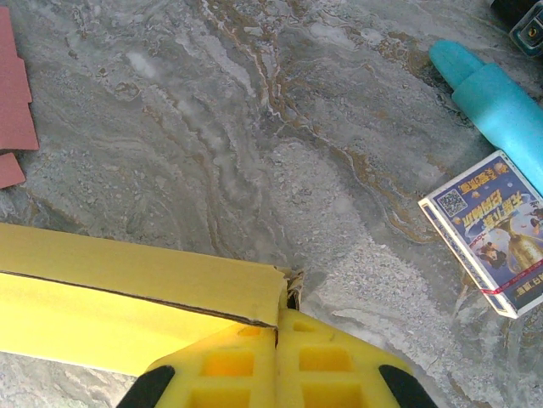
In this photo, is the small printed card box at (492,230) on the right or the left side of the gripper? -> right
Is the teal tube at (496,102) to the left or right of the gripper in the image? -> right
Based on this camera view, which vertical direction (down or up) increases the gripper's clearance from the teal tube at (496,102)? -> down
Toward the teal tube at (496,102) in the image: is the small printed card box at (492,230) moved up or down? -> up
